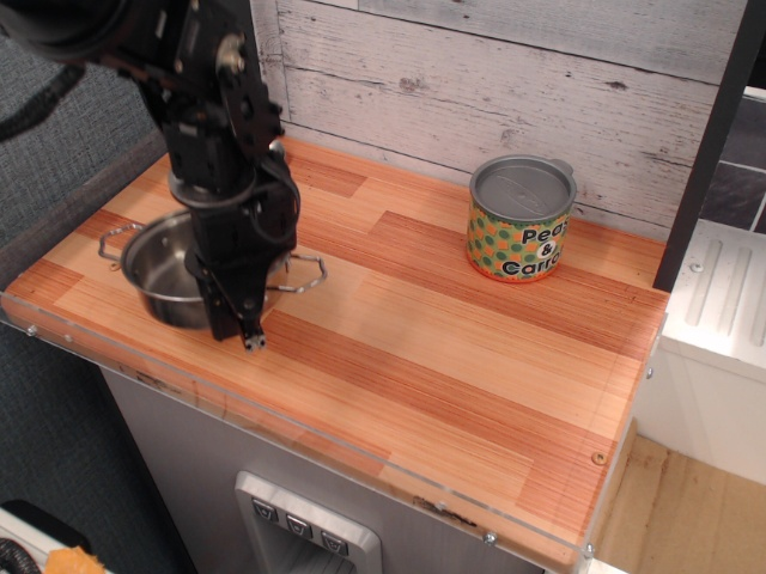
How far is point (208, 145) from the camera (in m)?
0.307
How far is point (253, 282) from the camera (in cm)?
35.3
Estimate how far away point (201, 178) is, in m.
0.323
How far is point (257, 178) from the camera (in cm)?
33.9
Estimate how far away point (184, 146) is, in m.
0.313
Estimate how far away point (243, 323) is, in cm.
35.9
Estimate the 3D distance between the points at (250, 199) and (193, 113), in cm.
4.7
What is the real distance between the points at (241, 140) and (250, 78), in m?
0.026
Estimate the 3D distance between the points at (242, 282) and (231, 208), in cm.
4.1
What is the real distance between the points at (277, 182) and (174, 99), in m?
0.057
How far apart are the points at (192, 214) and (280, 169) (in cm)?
5.1
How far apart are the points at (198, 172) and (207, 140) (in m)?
0.021
